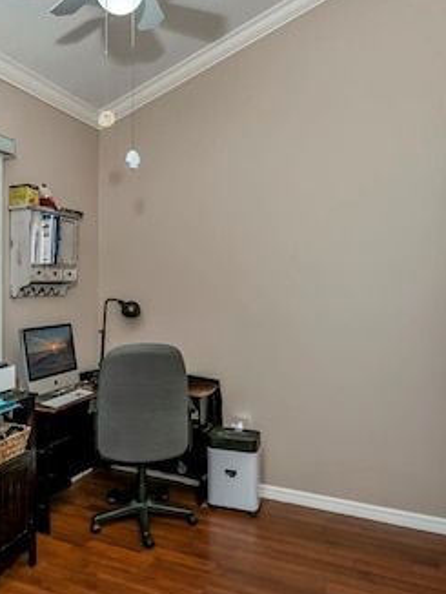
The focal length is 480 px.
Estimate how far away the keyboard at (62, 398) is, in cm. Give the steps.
Opposite edges: (40, 406), (92, 388)
Physical size: about 33.4 cm
Size in the image = sqrt((92 - 40)^2 + (406 - 388)^2) = 55 px
Distance from the camera = focal length * physical size / size in the image = 480 * 33.4 / 55 = 291.5 cm
